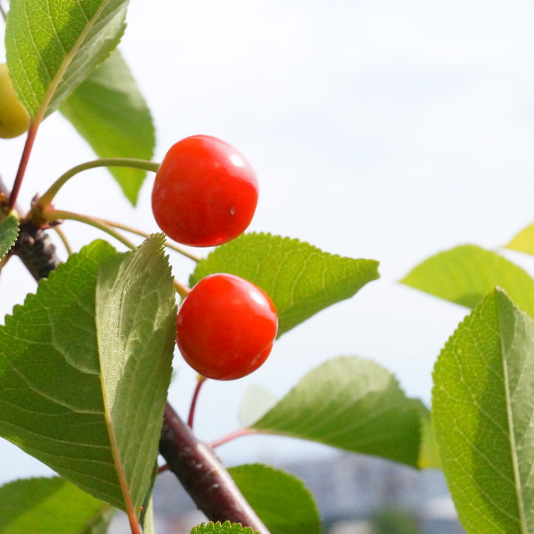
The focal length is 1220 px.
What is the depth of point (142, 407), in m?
0.196
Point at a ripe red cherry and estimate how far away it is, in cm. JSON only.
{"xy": [204, 192], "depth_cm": 20.0}
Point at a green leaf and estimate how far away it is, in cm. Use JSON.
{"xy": [82, 371], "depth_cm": 18.3}
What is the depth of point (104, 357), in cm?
18.2
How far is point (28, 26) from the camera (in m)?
0.206
